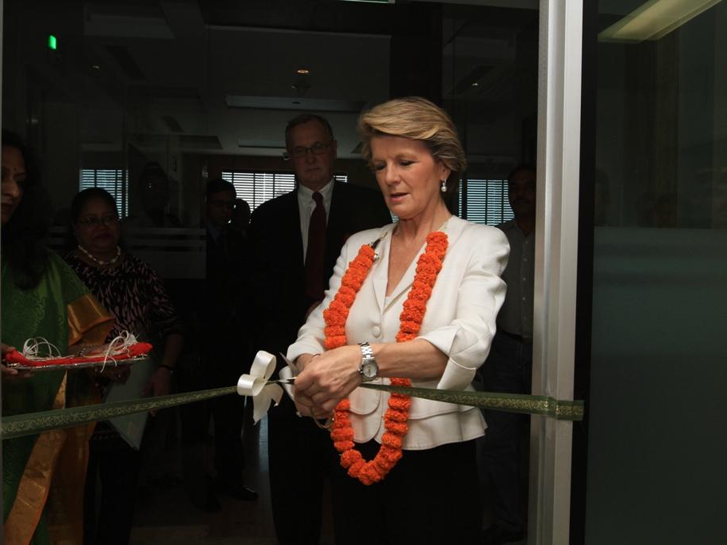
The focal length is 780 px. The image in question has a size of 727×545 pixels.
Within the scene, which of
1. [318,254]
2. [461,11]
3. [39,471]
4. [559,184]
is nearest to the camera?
[559,184]

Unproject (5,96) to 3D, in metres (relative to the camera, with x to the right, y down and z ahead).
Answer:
(-1.57, -0.77, 3.45)

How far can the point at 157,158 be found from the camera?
3808 mm

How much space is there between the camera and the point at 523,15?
3509mm

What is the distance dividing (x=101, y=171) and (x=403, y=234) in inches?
85.0

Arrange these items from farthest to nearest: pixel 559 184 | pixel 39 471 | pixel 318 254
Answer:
pixel 318 254, pixel 39 471, pixel 559 184

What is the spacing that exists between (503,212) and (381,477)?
5.95 ft

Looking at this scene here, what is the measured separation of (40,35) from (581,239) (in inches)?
111

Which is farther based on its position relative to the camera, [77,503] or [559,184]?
[77,503]

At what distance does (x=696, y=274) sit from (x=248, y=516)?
2612mm

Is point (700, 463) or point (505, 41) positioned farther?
point (505, 41)

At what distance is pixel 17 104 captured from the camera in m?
3.50

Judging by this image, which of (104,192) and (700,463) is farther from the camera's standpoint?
(104,192)

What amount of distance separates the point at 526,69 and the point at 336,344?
198 cm

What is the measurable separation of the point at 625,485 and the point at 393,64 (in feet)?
7.80

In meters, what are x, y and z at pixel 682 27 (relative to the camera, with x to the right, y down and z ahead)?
(0.86, -0.66, 2.10)

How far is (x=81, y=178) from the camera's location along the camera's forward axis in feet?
11.9

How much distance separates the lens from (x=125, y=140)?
3744 mm

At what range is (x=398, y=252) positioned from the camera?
202 cm

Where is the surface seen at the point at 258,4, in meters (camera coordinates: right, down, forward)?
(-0.51, -1.31, 3.83)

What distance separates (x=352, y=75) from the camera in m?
3.76

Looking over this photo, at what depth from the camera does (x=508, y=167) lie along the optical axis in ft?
11.3

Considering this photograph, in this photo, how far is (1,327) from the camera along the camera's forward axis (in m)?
2.16
